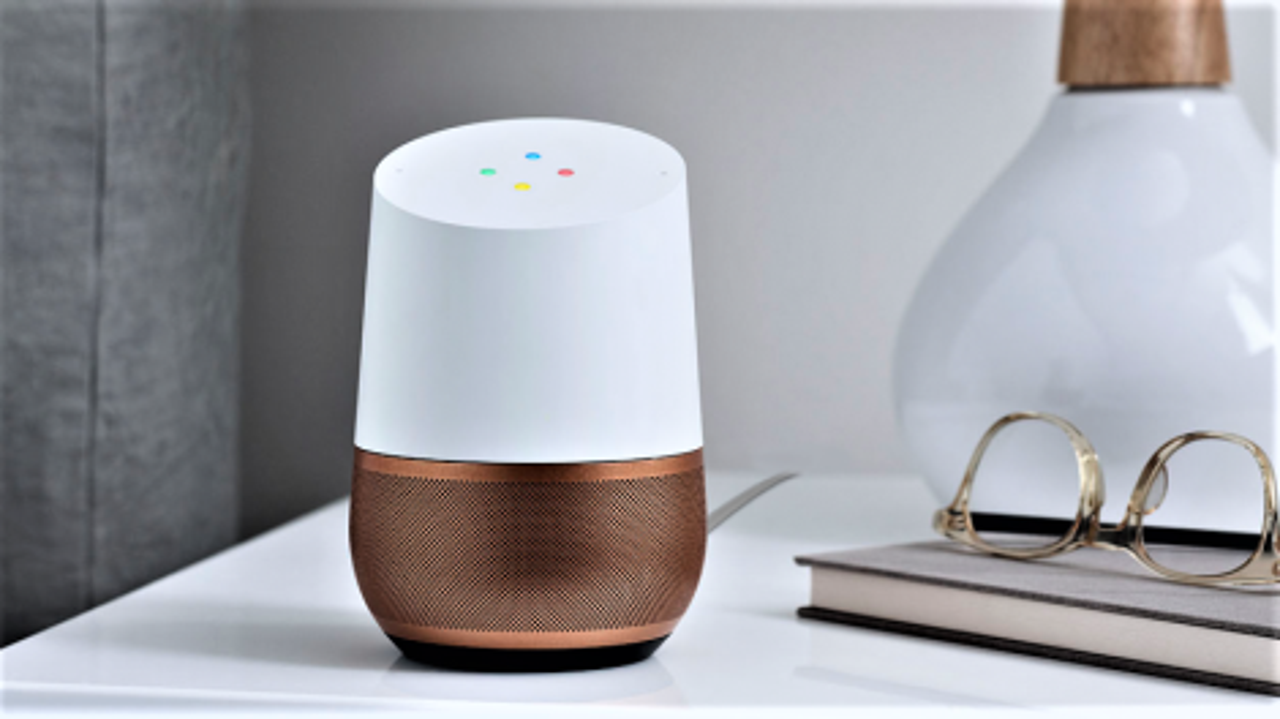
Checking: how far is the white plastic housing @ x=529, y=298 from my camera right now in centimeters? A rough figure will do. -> 54 centimetres
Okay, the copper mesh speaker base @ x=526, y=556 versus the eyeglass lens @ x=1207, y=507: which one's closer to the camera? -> the copper mesh speaker base
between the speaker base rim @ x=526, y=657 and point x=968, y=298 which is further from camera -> point x=968, y=298
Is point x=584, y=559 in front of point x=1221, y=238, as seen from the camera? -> yes
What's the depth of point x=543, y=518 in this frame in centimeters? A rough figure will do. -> 55 centimetres
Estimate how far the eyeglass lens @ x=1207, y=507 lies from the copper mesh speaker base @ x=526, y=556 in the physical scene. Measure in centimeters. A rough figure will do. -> 29 centimetres
